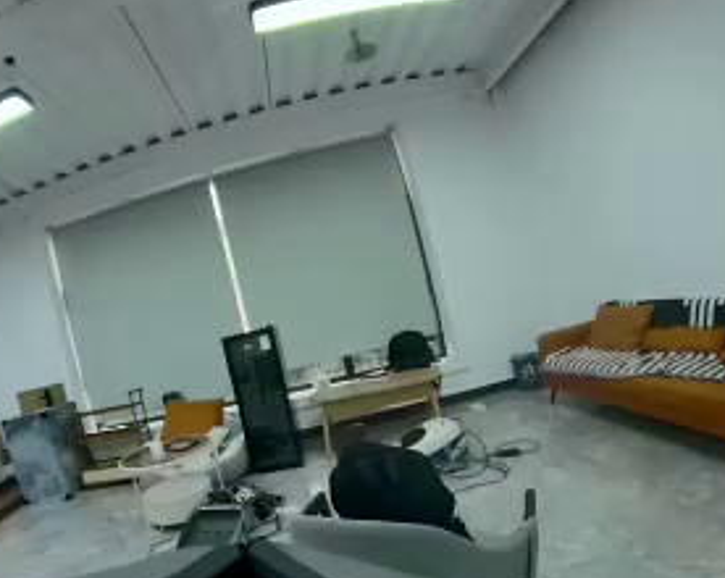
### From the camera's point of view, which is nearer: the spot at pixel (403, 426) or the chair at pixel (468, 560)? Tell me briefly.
Closer: the chair at pixel (468, 560)

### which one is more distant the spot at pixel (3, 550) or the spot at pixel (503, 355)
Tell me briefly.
The spot at pixel (503, 355) is further.

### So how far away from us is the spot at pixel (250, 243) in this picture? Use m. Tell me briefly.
Its depth is about 3.44 m.

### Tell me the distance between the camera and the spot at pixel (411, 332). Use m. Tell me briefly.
About 3.56 m.

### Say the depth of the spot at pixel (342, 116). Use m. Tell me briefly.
Roughly 3.50 m.

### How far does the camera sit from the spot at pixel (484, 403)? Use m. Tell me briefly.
3.28 m from the camera.

